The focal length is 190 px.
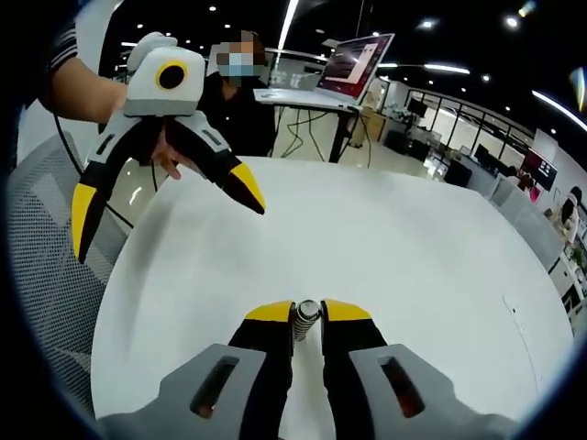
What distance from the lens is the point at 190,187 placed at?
0.290 metres

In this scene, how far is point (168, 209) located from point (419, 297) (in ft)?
1.168

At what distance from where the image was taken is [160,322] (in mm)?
118

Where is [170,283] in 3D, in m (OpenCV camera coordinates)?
(-0.130, 0.066, 0.152)

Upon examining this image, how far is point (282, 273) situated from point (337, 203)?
0.174 meters

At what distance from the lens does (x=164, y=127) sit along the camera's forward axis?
14.9 centimetres

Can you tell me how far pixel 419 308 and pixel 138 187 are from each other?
89.21 inches

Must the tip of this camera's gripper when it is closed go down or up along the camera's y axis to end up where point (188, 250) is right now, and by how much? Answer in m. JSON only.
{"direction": "up", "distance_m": 0.024}

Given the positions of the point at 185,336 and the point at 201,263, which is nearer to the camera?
the point at 185,336

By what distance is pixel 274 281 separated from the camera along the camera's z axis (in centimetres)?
18.3

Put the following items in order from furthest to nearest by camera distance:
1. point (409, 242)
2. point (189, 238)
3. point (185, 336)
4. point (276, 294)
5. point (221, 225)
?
point (409, 242) > point (221, 225) > point (189, 238) > point (276, 294) > point (185, 336)

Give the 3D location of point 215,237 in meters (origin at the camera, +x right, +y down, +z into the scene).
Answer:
(-0.103, 0.025, 0.214)

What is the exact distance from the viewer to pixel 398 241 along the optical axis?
10.51 inches

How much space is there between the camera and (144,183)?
1532 mm

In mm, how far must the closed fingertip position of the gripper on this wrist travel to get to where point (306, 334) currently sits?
42

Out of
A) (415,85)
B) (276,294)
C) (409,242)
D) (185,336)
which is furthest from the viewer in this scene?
(415,85)

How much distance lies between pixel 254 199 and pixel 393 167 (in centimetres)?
358.2

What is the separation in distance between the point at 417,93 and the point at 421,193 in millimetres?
6010

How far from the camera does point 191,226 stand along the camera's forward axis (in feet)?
0.723

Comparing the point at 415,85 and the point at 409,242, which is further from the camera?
the point at 415,85

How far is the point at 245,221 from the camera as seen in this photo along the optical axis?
0.813 ft

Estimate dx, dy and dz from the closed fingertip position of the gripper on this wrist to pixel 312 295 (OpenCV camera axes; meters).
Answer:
(0.006, 0.014, 0.052)

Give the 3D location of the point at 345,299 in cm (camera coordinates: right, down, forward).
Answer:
(4.3, 8.2, 17.8)

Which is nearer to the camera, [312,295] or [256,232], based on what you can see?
[312,295]

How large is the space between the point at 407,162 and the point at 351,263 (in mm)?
4434

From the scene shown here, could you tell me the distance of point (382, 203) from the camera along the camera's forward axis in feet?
1.150

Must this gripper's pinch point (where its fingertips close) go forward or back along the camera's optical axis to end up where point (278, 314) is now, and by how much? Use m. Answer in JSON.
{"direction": "back", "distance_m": 0.038}
